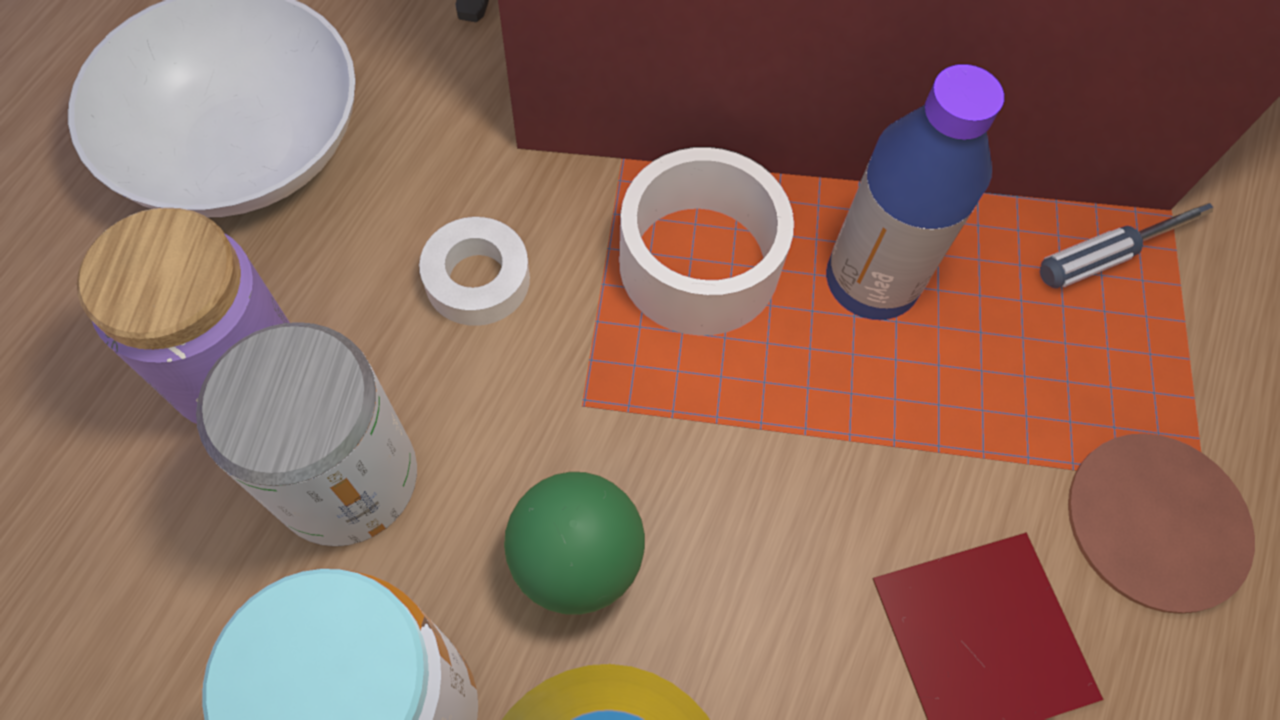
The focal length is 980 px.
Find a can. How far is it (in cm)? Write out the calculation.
Location: (308, 432)
Edge pixels: (252, 494), (373, 373)
Size in the image = √((373 − 252)² + (494 − 373)²) = 171 px
True size ≈ 7.0 cm
Depth = focal length × true size ÷ size in the image = 980 × 7.0 ÷ 171 = 40.1 cm
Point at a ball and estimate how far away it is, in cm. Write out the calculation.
Location: (574, 543)
Edge pixels: (524, 593), (625, 493)
Size in the image = √((625 − 524)² + (593 − 493)²) = 142 px
True size ≈ 6.4 cm
Depth = focal length × true size ÷ size in the image = 980 × 6.4 ÷ 142 = 44.2 cm
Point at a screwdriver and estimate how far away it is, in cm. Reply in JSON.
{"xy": [1108, 249], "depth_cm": 55.8}
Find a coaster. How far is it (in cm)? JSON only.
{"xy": [1161, 523], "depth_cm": 50.8}
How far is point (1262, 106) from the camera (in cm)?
50.7
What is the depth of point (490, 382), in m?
0.533
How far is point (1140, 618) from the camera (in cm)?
49.2
